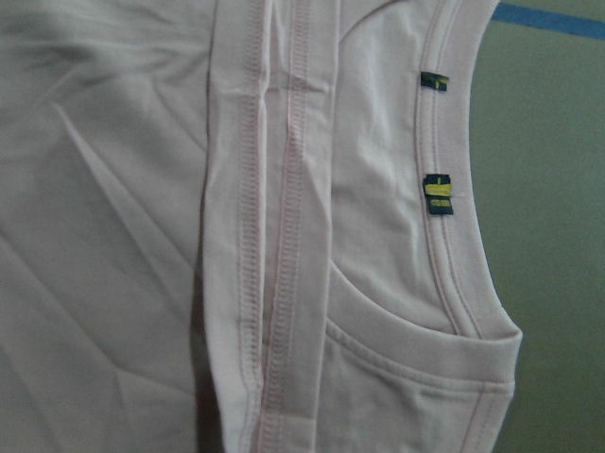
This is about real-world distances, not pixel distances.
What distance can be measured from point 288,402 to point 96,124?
12.4 cm

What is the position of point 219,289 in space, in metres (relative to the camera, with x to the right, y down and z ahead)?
(-0.031, 0.023, 0.160)

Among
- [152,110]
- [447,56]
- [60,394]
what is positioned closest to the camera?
[60,394]

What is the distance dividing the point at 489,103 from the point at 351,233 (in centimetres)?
8.9

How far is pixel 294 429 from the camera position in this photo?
15.6 centimetres

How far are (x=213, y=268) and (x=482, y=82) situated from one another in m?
0.14

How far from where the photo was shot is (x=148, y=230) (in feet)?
0.52

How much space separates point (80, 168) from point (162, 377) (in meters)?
0.08

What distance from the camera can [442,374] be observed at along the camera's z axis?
16.9cm

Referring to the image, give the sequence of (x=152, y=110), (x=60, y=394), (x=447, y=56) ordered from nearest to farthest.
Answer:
(x=60, y=394)
(x=152, y=110)
(x=447, y=56)

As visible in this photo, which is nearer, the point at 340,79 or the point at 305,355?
the point at 305,355

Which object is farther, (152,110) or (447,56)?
(447,56)

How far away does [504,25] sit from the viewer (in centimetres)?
20.3

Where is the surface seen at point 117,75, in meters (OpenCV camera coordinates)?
(-0.071, -0.057, 0.166)

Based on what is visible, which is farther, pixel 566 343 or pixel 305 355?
pixel 566 343

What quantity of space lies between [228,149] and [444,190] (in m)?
0.09

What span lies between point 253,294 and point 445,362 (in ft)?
0.26

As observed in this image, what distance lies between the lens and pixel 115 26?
170 millimetres

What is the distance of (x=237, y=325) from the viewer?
0.521 feet

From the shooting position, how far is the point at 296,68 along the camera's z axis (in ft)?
0.59

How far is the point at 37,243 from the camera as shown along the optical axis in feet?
0.50

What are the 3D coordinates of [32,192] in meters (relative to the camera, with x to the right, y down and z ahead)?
(-0.096, -0.011, 0.154)

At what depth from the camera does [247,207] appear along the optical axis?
0.546ft
